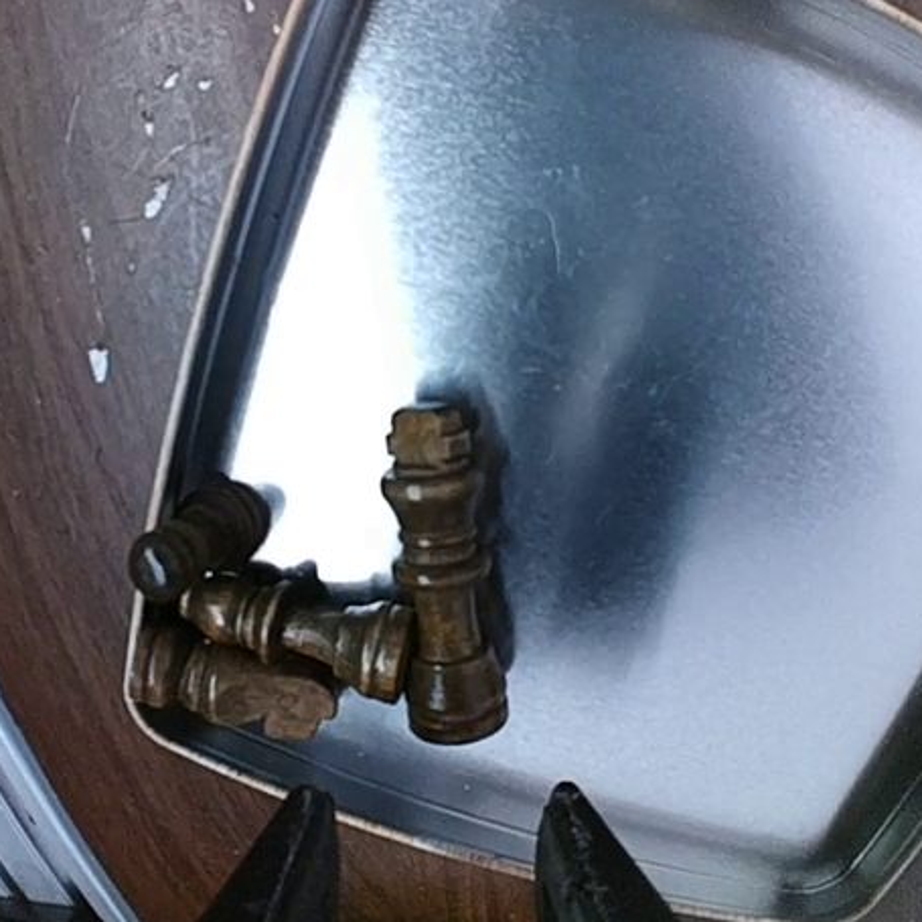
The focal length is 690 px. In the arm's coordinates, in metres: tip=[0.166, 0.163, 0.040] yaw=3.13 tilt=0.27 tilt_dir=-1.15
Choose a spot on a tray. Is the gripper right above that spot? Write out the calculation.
Tray: at (677, 229)
Spot straight below the gripper: (444, 760)
Gap right in the picture ≈ 0.037 m
Gap up in the picture ≈ 0.085 m
Picture right, in the arm's axes = (cos(yaw), sin(yaw)) = (cos(3.13), sin(3.13)) = (-1.000, 0.012)
Picture up, in the arm's axes = (-sin(yaw), cos(yaw)) = (-0.012, -1.000)
Move = gap right × picture right + gap up × picture up = 0.037 × (-1.000, 0.012) + 0.085 × (-0.012, -1.000) = (-0.038, -0.085) m
Target = tip + move = (0.166, 0.163) + (-0.038, -0.085) = (0.128, 0.078) m
Length of the move = √((-0.038)² + (-0.085)²) = 0.093 m
Lined up (within 0.02 m)? 0.093 ≥ 0.02, so no
